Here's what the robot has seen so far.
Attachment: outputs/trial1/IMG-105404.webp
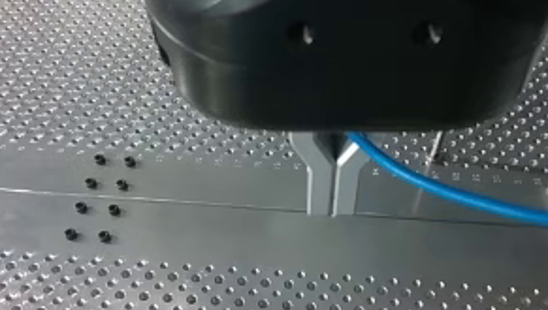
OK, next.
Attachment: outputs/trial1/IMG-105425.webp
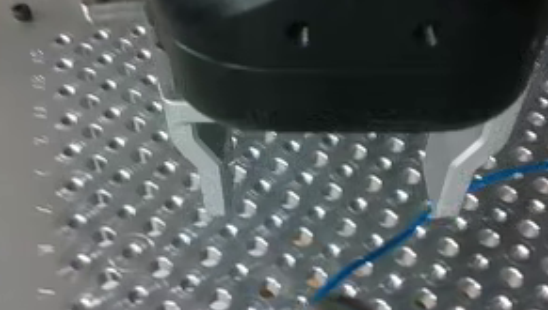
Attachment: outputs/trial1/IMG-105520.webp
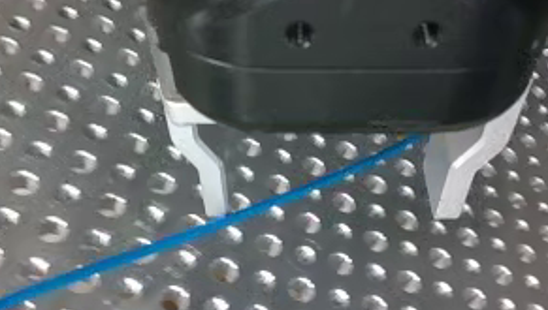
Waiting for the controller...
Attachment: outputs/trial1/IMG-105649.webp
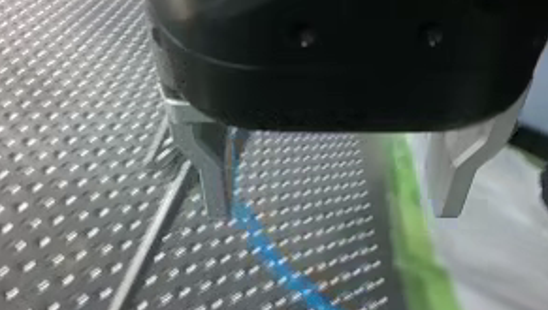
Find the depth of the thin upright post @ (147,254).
24.6cm

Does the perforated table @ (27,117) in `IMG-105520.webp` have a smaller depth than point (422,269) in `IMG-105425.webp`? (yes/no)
Yes

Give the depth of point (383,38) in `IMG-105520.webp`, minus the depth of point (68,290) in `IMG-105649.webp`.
-21.4cm

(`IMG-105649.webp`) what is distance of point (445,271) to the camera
47.5cm

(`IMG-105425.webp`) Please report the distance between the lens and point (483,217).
25.5cm

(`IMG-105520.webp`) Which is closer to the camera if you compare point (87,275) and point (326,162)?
Point (87,275)

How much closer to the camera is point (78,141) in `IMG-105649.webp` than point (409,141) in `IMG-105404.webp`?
20.5cm

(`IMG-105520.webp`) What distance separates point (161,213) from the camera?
19.9cm

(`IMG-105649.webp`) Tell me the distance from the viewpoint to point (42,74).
44.6cm

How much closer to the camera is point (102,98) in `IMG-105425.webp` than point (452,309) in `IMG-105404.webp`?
18.2cm

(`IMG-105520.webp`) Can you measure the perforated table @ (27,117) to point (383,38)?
16.3cm

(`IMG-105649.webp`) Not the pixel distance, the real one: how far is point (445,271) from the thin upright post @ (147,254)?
30.8cm

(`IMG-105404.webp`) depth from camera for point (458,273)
49.4cm

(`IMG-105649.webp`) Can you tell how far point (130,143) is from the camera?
42.2cm

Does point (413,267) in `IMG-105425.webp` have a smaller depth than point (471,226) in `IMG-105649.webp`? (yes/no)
Yes

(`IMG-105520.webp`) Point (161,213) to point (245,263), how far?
3.4cm

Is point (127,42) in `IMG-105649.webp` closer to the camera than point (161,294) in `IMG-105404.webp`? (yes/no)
No

